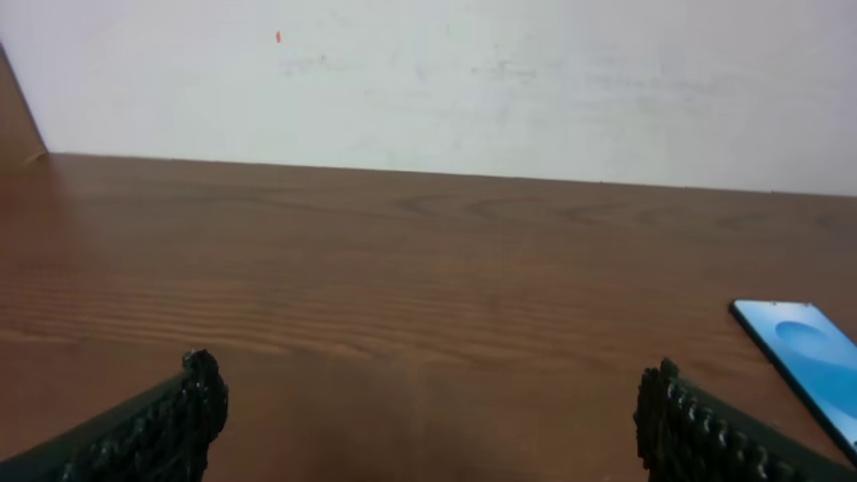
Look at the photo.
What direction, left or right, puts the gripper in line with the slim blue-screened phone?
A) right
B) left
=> A
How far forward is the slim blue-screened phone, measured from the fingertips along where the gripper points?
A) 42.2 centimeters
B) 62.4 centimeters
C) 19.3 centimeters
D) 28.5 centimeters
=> C
